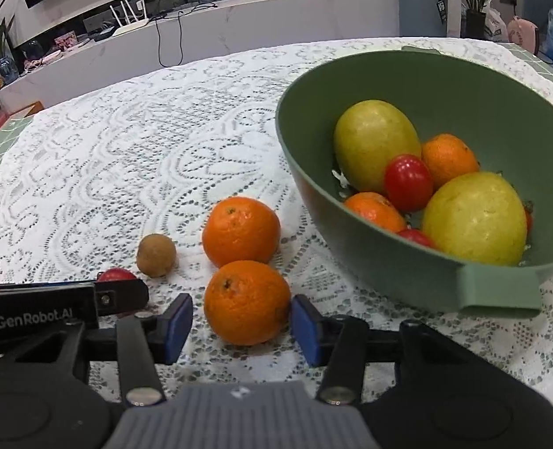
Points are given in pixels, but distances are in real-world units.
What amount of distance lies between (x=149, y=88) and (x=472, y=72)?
419 mm

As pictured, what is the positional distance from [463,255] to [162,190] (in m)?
0.23

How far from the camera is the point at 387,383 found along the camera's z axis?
13.9 cm

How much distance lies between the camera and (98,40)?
1.40 m

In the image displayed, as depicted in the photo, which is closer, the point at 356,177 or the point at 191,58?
the point at 356,177

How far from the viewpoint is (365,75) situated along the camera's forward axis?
0.22 meters

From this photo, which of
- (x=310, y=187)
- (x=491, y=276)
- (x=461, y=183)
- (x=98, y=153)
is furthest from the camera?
(x=98, y=153)

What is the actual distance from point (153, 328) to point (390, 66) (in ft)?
0.76

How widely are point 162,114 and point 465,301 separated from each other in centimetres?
37.2

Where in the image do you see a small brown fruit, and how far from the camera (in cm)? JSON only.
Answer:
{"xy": [155, 255], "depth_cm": 19.5}

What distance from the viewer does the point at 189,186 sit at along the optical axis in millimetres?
261

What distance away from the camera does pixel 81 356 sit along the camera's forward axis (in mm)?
69

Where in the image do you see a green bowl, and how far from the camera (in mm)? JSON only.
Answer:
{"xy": [415, 261], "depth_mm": 107}

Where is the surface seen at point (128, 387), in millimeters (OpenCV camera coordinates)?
(-29, 34, 57)

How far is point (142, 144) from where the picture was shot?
326mm

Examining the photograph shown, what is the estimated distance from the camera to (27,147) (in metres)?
0.40

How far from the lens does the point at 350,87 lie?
0.717 ft

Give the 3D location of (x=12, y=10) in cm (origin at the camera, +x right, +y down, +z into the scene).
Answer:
(-158.0, -134.4, 120.3)

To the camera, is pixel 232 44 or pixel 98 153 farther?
pixel 232 44
